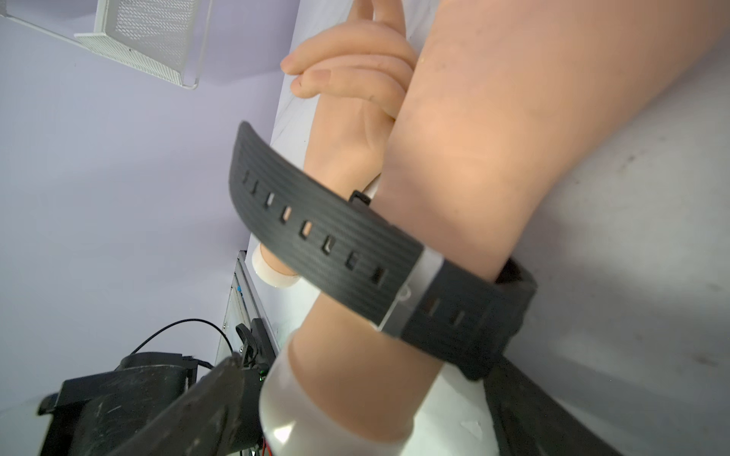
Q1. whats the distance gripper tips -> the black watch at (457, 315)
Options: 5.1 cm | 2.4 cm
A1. 5.1 cm

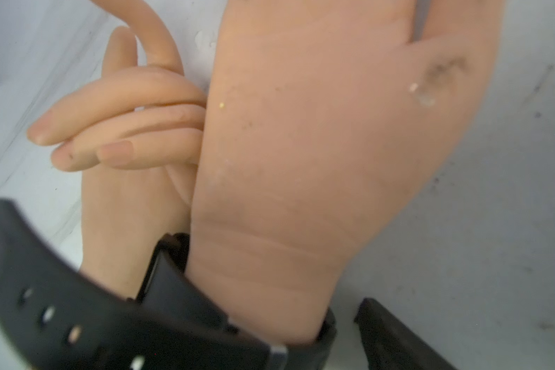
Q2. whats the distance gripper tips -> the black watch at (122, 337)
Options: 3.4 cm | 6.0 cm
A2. 6.0 cm

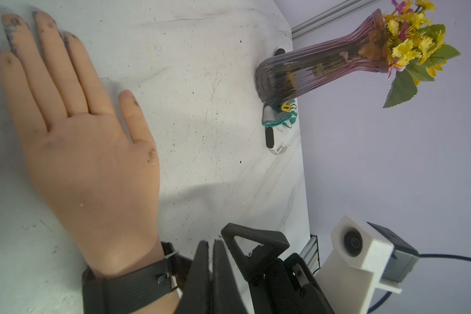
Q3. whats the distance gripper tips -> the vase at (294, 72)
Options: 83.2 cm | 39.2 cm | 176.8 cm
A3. 39.2 cm

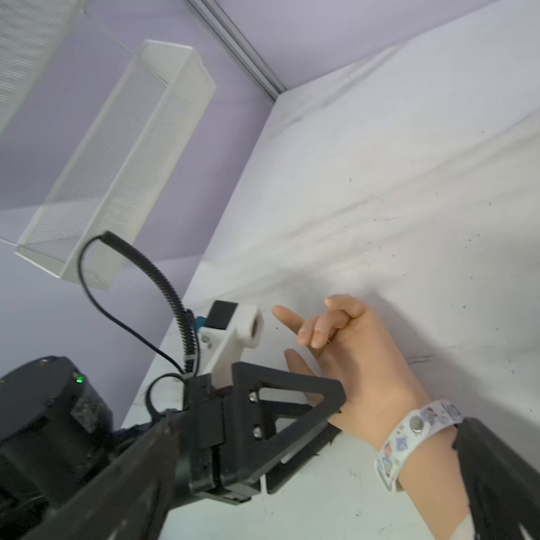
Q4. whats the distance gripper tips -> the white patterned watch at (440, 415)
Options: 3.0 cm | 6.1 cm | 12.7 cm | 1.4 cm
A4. 12.7 cm

